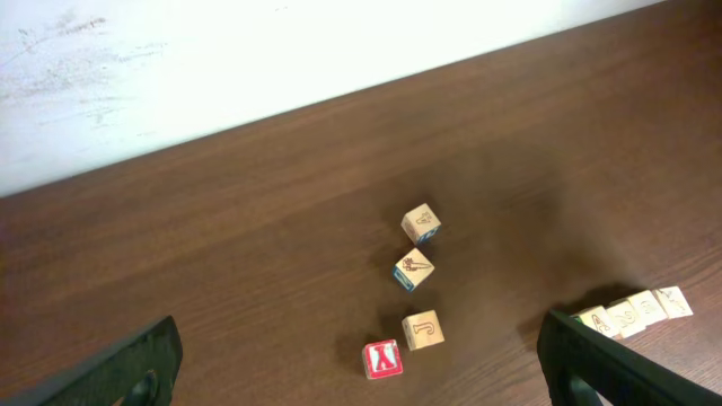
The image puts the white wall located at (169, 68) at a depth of 38.2 cm.
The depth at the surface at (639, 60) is 61.6 cm.
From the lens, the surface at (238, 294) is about 38.6 cm away.
